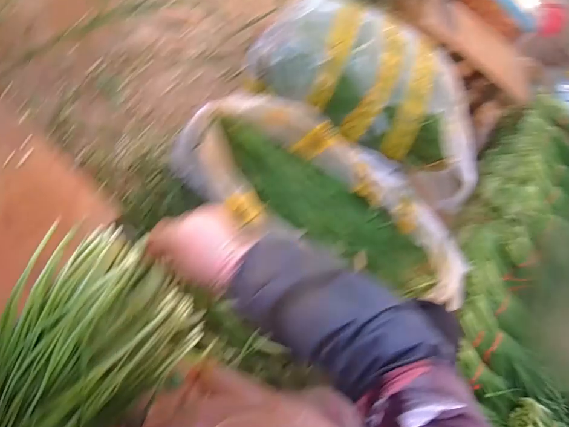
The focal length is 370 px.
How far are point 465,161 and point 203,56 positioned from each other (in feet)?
2.577

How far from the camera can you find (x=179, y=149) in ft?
2.429

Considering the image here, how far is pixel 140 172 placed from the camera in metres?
0.829

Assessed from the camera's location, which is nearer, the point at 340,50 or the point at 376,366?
the point at 376,366

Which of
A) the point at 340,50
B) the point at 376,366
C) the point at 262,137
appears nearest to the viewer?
the point at 376,366

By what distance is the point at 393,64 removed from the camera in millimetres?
886

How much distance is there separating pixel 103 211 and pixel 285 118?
43.2 cm

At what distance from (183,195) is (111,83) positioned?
1.380 ft

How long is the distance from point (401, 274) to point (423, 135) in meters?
0.364

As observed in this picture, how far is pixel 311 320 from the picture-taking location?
312mm

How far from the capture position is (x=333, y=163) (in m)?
0.804

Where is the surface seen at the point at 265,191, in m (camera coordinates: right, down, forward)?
(-0.037, -0.044, 0.748)

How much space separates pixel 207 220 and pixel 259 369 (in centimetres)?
43.3

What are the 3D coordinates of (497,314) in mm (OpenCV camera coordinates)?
(505, 213, 741)

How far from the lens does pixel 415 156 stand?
35.91 inches

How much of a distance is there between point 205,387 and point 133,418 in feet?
0.500

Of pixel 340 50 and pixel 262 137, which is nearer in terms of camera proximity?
pixel 262 137

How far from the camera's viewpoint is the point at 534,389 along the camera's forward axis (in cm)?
70.5

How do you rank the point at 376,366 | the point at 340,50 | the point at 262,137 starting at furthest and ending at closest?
the point at 340,50
the point at 262,137
the point at 376,366

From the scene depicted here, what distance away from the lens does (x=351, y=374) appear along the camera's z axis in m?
0.300

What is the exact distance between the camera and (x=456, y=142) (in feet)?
2.828

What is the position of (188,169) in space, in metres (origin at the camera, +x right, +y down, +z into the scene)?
(-0.192, -0.091, 0.735)
